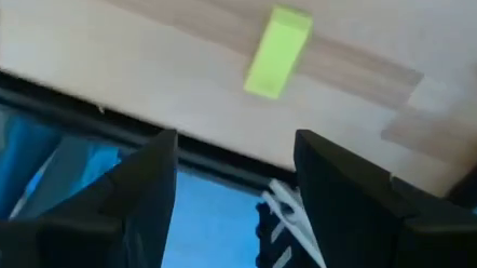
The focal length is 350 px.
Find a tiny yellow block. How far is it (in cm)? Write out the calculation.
Location: (277, 52)
Edges: (261, 95), (296, 10)
Size in the image = √((296 - 261)² + (95 - 10)²) = 92 px
Real size ≈ 5.0 cm
Depth = focal length × real size / size in the image = 350 × 5.0 / 92 = 19.0 cm
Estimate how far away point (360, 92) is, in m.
0.196
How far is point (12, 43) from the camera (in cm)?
20.8
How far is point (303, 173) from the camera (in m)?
0.100
